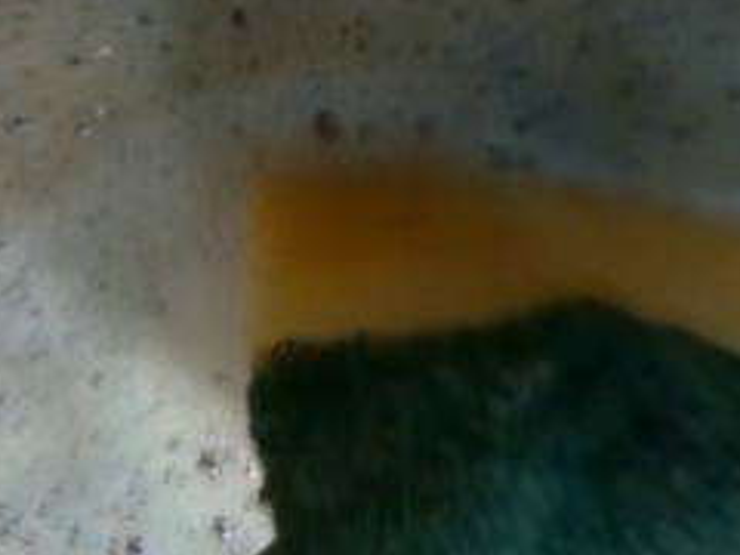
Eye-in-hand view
camera depth of the spot at (309, 211) (centimetres): 9.6
distance the spot at (309, 211) to the spot at (164, 41) (centimetres): 2.0
the spot at (137, 248) distance to camera (centimetres): 10.4
camera depth of the spot at (713, 312) (centimetres): 9.3
viewer distance to the spot at (72, 161) (centimetres): 10.1
the spot at (164, 41) depth estimate (centimetres): 9.4
the spot at (636, 134) camera range (centimetres): 9.0
the spot at (100, 174) depth estimate (centimetres): 10.1
